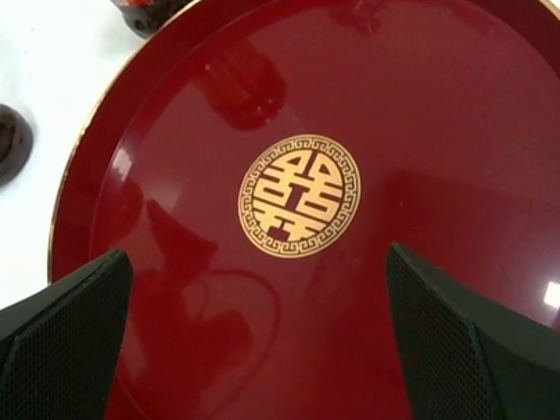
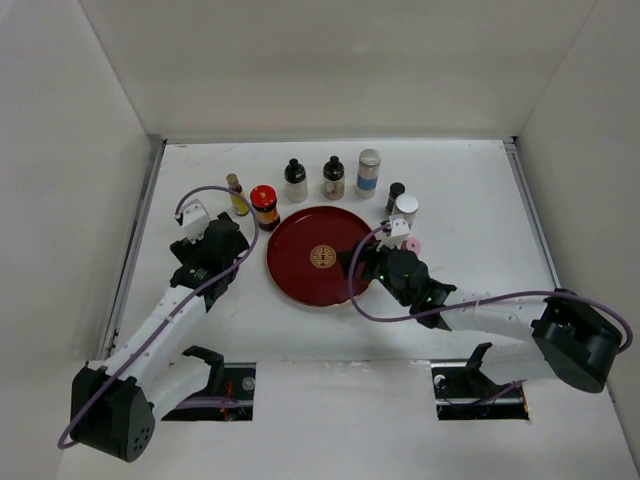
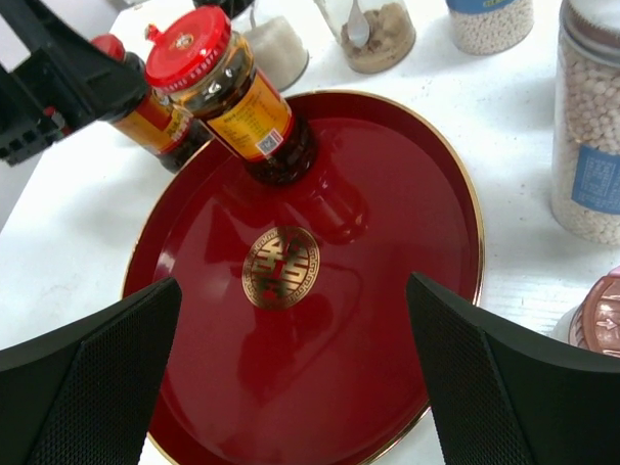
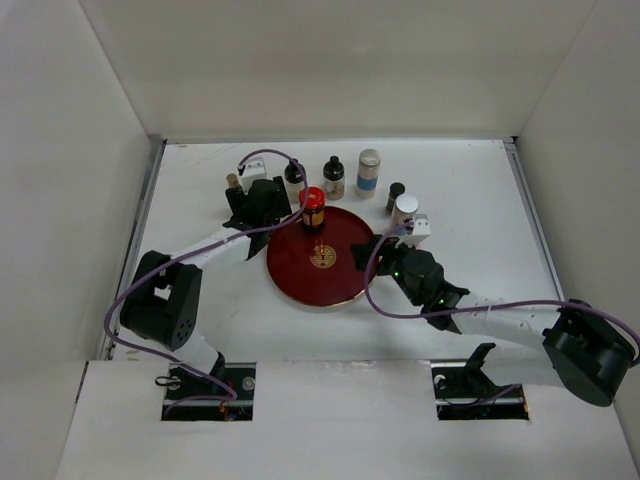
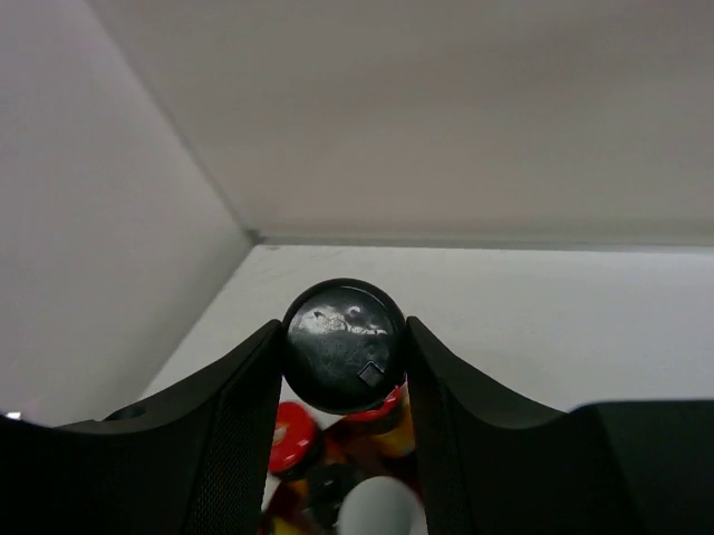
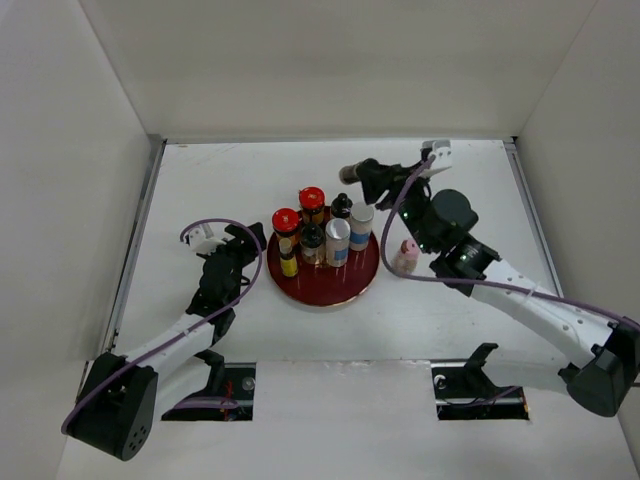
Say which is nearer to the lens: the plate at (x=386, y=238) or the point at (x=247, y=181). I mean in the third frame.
the plate at (x=386, y=238)
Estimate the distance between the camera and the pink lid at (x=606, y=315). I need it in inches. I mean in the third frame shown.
around 4.9 in
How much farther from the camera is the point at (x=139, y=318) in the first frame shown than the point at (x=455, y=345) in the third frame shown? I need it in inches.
8.1 in
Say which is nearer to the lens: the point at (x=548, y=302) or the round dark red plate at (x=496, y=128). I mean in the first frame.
the point at (x=548, y=302)
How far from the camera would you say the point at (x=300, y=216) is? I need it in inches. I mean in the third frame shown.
around 12.9 in
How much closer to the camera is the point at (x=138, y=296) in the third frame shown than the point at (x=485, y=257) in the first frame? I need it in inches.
4.8 in
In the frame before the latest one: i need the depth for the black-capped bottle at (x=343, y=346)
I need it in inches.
around 5.3 in
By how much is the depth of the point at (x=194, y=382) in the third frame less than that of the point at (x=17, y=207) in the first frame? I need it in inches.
3.1 in
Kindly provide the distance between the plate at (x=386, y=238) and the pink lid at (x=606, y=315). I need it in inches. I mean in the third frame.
around 6.5 in
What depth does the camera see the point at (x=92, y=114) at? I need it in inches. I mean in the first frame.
around 13.6 in
